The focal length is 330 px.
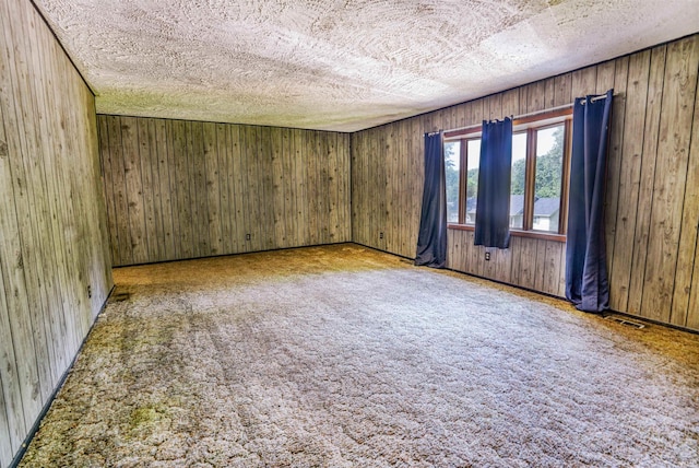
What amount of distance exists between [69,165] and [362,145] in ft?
16.3

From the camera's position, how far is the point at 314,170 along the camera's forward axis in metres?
6.86

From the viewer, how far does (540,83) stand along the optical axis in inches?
143

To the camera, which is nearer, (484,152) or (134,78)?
(134,78)

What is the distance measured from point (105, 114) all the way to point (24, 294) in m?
4.48

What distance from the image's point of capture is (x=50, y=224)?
2.16 m

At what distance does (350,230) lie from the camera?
24.3 ft

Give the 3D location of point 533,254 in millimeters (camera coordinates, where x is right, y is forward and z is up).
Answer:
(2133, 3875, -234)

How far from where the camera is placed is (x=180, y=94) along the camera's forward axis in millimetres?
4070

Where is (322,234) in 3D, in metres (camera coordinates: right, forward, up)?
(-0.57, 7.11, -0.01)

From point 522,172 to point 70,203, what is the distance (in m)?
4.52

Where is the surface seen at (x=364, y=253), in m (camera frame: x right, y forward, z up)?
(0.28, 6.28, -0.36)

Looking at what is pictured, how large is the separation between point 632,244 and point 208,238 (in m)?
5.88

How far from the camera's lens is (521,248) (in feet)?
13.1

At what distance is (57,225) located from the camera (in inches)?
90.0

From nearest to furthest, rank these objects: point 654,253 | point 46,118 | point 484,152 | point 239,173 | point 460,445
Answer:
1. point 460,445
2. point 46,118
3. point 654,253
4. point 484,152
5. point 239,173

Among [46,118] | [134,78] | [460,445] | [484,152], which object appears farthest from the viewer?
[484,152]

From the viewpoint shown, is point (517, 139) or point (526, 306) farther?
point (517, 139)

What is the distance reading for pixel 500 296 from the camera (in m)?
3.72

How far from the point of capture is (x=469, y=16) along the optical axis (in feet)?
7.47

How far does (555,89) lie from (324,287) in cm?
334

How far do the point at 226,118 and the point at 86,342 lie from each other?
399cm

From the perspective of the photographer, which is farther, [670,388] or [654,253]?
[654,253]
